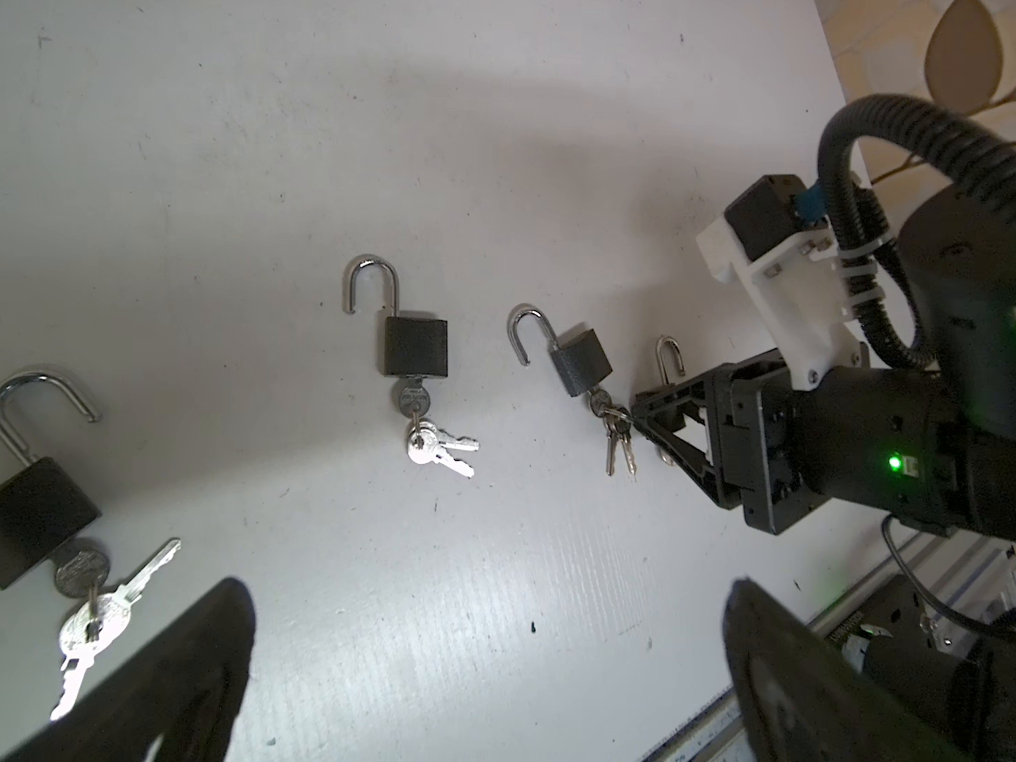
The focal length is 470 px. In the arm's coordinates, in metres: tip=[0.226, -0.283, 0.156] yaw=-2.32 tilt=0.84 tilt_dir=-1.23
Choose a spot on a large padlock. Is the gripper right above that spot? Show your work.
Large padlock: pixel (414, 336)
Spot straight below the gripper: (342, 531)
Gap right in the picture ≈ 0.027 m
Gap up in the picture ≈ 0.087 m
Picture right, in the arm's axes = (cos(yaw), sin(yaw)) = (cos(-2.32), sin(-2.32)) = (-0.681, -0.732)
Picture up, in the arm's axes = (-sin(yaw), cos(yaw)) = (0.732, -0.681)
Move = gap right · picture right + gap up · picture up = 0.027 · (-0.681, -0.732) + 0.087 · (0.732, -0.681) = (0.045, -0.079) m
Goal = tip + move = (0.226, -0.283) + (0.045, -0.079) = (0.271, -0.362) m
Distance to move = √(0.045² + (-0.079)²) = 0.091 m
Lined up (within 0.02 m)? 0.091 ≥ 0.02, so no
